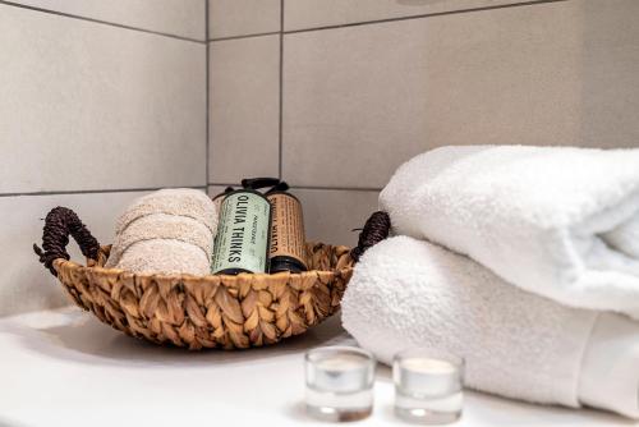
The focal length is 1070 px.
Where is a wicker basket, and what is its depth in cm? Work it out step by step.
Pixel: (194, 294)
Opposite edges: (41, 261), (338, 307)
Size in the image = sqrt((338 - 41)^2 + (307 - 261)^2) = 301 px
Actual size ≈ 30.5 cm
Depth = focal length * actual size / size in the image = 1070 * 30.5 / 301 = 108.4 cm
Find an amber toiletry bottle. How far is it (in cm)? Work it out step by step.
Pixel: (284, 225)
Opposite edges: (271, 178), (295, 271)
Size in the image = sqrt((295 - 271)^2 + (271 - 178)^2) = 96 px
Actual size ≈ 11.5 cm
Depth = focal length * actual size / size in the image = 1070 * 11.5 / 96 = 128.2 cm
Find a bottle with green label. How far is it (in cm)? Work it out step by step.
Pixel: (242, 234)
Opposite edges: (235, 274), (251, 189)
Size in the image = sqrt((251 - 235)^2 + (274 - 189)^2) = 86 px
Actual size ≈ 9.6 cm
Depth = focal length * actual size / size in the image = 1070 * 9.6 / 86 = 119.4 cm
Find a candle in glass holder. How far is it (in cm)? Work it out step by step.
Pixel: (339, 382)
Opposite edges: (335, 347), (343, 419)
Size in the image = sqrt((343 - 335)^2 + (419 - 347)^2) = 72 px
Actual size ≈ 6.4 cm
Depth = focal length * actual size / size in the image = 1070 * 6.4 / 72 = 95.1 cm
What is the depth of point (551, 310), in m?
0.955
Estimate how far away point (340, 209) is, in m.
1.424
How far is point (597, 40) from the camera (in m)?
1.214
